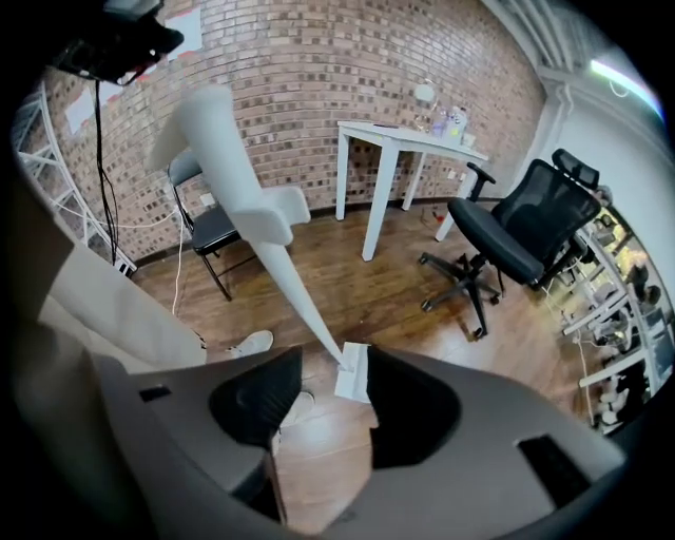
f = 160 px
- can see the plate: no
- line length the spot at (443, 172) to the spot at (314, 290) (cm): 179.9
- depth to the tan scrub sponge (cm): tan scrub sponge not found
- camera-to-spot at (312, 164) distance (cm): 103.0
- camera-to-white table distance (cm): 51.1
